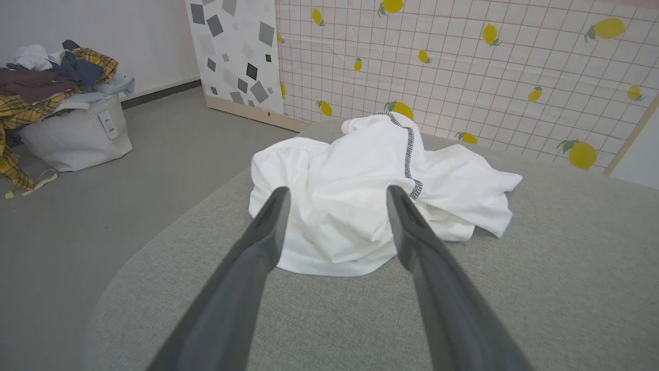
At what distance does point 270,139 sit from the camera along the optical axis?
4.061 ft

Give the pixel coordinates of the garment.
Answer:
(361, 205)

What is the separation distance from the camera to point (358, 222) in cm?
22.7

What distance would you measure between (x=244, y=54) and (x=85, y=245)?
96.2 centimetres

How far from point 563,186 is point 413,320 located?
0.31 m

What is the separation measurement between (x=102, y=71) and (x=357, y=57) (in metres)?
0.97

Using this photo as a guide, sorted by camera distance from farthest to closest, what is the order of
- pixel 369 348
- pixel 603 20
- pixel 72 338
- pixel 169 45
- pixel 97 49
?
pixel 169 45, pixel 97 49, pixel 603 20, pixel 72 338, pixel 369 348

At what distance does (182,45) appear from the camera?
163.9cm

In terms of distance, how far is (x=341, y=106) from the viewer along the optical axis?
109.3 cm

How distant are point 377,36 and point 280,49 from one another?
0.43 meters

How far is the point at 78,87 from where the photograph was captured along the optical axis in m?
0.90

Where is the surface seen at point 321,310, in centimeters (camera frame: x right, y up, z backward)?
(-0.5, -10.9, -20.2)

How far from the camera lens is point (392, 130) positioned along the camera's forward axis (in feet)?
1.04

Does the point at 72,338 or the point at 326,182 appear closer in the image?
the point at 326,182

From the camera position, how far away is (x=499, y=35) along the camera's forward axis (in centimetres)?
73.1

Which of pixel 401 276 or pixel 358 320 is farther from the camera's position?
pixel 401 276

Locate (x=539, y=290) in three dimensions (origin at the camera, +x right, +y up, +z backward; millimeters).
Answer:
(182, -99, -208)

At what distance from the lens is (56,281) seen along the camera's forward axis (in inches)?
25.11
